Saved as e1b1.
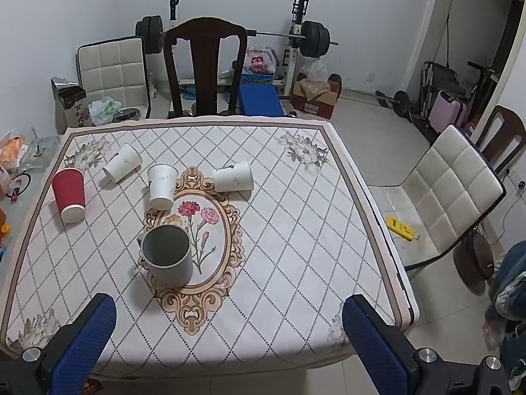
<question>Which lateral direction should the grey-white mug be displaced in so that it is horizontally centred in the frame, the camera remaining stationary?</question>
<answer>right</answer>
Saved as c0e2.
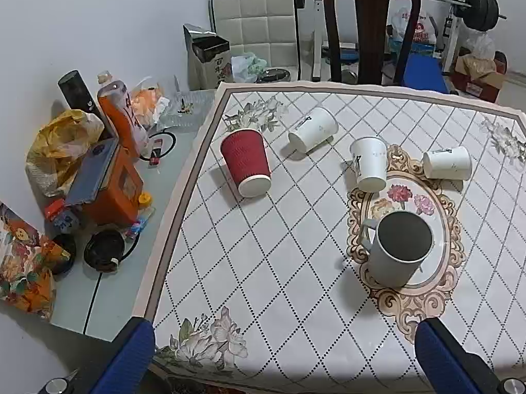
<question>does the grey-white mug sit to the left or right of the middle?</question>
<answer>right</answer>
